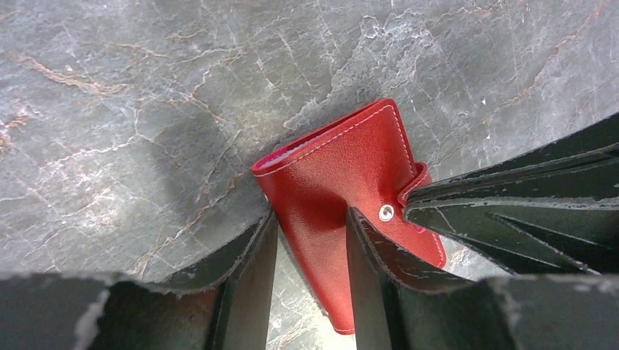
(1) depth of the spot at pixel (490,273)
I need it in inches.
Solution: About 9.3 in.
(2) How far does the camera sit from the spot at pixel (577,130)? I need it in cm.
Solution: Close to 24.5 cm.
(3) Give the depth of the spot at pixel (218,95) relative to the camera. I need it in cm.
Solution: I'd say 13.2 cm.
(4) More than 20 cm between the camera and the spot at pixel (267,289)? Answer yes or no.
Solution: No.
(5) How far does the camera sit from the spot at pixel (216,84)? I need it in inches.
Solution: Depth: 5.1 in.
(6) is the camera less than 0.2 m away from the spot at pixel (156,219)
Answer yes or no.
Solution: Yes.
